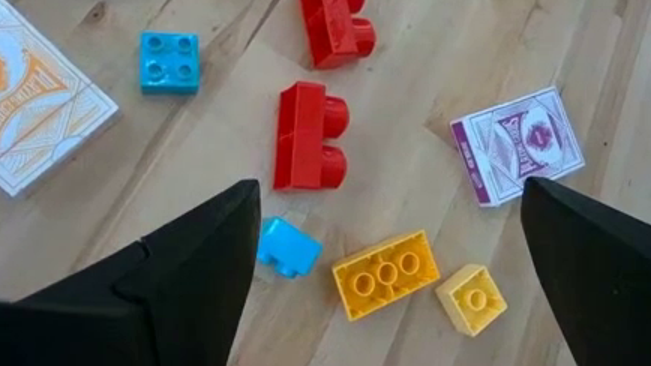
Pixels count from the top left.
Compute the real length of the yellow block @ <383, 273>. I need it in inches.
Somewhere around 2.5 inches.
